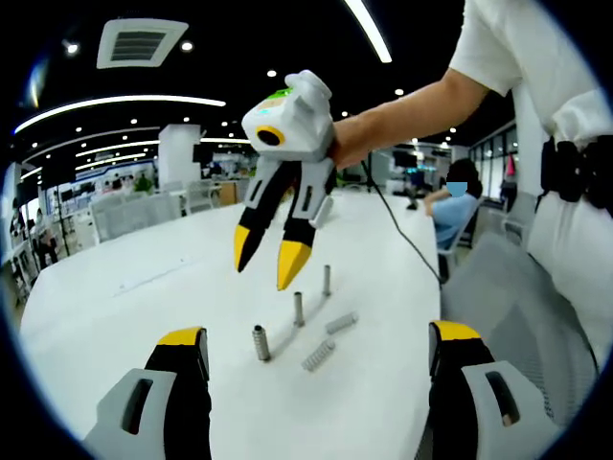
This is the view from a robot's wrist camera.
Query: How far away from the viewer does point (198, 248) sit?
Result: 554mm.
Query: Point (445, 156) is it farther from camera than point (320, 334)? True or false?
Result: True.
Query: Point (196, 103) is how far from the camera?
Result: Estimated at 3453mm.
Query: Is the distance from the camera to point (271, 176) greater than the distance to point (213, 207)? True or false?
Result: False.
Query: what is distance of point (299, 301) to the camera
Result: 267mm or so.
